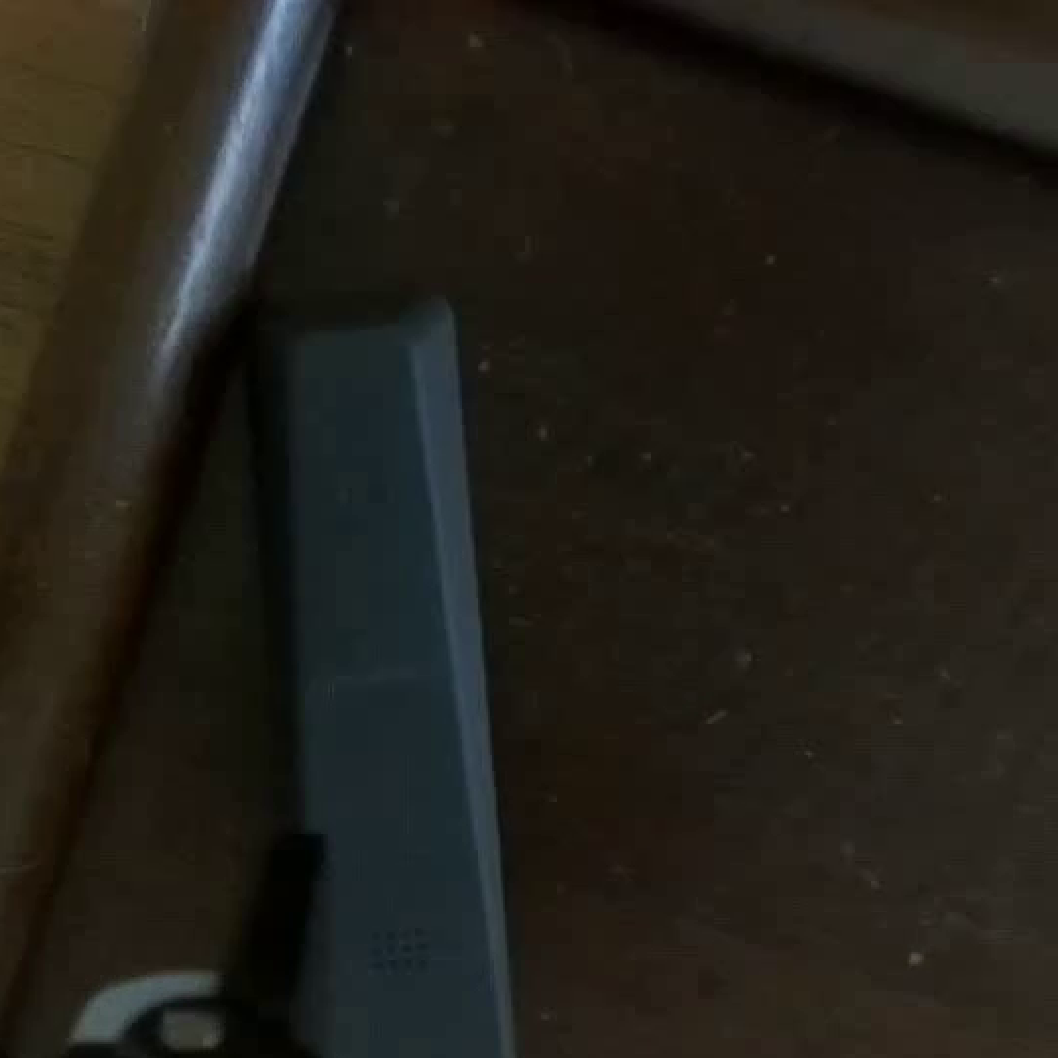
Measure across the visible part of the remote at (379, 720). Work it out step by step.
Actual span ≈ 4.0 cm
Edge pixels: (294, 727), (486, 712)
Span in the image = √((486 − 294)² + (727 − 712)²) = 193 px
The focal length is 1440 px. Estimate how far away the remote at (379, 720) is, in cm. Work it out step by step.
Depth = focal length × actual span ÷ span in the image = 1440 × 4.0 ÷ 193 = 29.8 cm
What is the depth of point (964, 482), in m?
0.324
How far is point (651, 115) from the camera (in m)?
0.320
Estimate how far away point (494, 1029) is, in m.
0.297
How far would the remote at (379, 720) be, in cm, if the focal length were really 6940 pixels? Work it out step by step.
Depth = focal length × actual span ÷ span in the image = 6940 × 4.0 ÷ 193 = 143.8 cm
